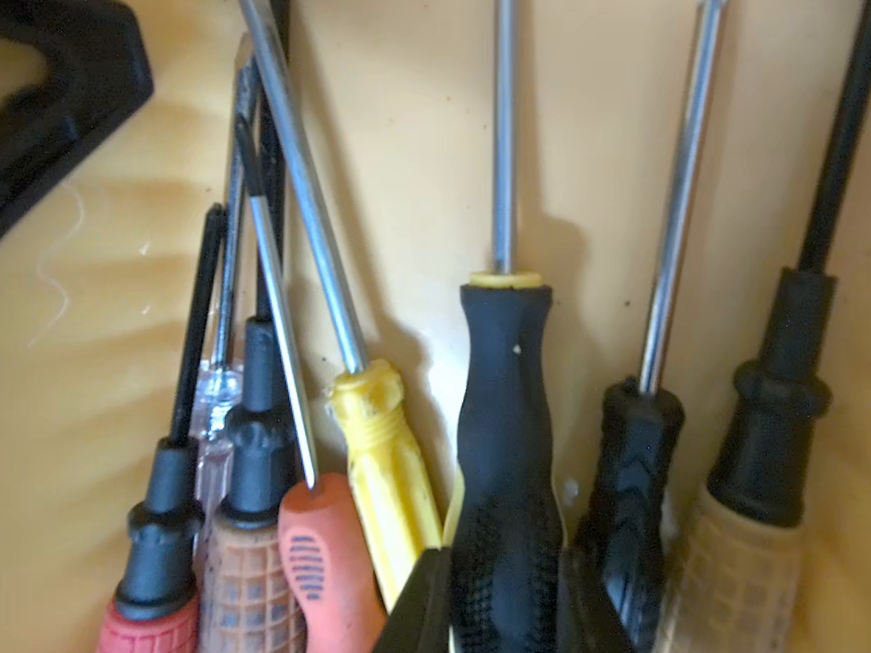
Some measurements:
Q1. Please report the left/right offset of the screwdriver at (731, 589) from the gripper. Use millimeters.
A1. right: 44

